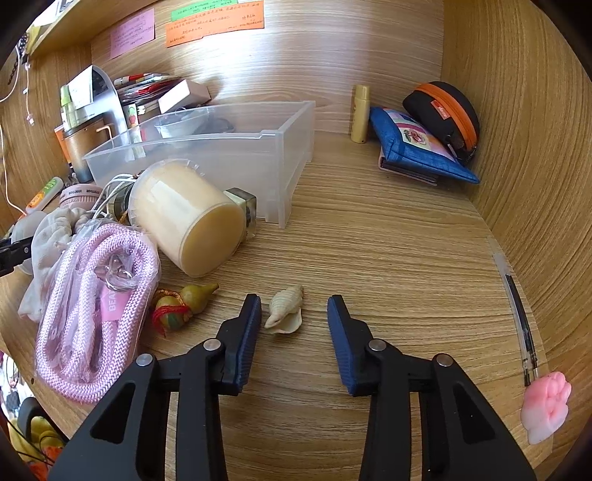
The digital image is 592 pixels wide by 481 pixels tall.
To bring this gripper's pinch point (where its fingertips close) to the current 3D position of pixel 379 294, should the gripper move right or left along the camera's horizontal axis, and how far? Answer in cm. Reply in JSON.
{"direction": "right", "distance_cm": 5.4}

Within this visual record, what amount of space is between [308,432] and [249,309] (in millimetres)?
66

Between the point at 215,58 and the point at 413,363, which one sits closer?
the point at 413,363

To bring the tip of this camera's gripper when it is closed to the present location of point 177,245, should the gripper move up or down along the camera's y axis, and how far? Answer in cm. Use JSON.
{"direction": "up", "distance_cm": 3.7}

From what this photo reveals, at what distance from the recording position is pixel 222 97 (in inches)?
14.11

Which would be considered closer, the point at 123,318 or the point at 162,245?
the point at 123,318

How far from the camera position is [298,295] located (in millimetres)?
126

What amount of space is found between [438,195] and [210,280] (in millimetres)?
261

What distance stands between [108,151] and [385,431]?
0.283 meters

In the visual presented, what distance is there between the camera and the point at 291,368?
10.4cm

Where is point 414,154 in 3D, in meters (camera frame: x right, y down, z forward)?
(0.130, -0.097, 0.203)

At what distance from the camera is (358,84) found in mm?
282

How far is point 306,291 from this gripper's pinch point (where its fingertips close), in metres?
0.016

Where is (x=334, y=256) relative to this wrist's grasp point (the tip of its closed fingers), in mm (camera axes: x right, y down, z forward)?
(29, -29, 31)

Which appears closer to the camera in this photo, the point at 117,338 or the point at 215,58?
the point at 117,338

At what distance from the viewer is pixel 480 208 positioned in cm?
20.7

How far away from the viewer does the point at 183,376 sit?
58mm

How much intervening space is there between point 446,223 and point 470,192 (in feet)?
0.324

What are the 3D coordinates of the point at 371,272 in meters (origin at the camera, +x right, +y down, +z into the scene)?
(0.054, 0.018, 0.150)

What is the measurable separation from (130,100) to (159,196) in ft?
1.112

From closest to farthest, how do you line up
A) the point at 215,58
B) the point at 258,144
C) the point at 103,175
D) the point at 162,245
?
the point at 162,245 < the point at 258,144 < the point at 103,175 < the point at 215,58

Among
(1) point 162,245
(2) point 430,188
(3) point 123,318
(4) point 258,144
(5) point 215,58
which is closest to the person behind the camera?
(3) point 123,318

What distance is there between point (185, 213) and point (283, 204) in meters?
0.078

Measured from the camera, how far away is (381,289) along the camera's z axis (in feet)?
0.455

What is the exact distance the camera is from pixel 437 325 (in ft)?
0.380

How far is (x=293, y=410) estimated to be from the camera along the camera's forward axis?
8.7 centimetres

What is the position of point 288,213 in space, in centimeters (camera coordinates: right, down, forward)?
(-0.3, -2.8, 18.9)
